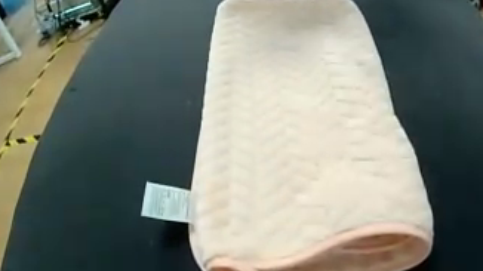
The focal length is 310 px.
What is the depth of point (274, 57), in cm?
30.4
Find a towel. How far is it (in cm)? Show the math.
Position in the image: (305, 150)
Edge pixels: (195, 168), (393, 112)
Apparent size = √((393 − 195)² + (168 − 112)²) = 206 px
Actual size ≈ 16.7 cm
Distance = focal length × actual size / apparent size = 310 × 16.7 / 206 = 25.1 cm
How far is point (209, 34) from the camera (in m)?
0.395
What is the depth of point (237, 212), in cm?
20.8
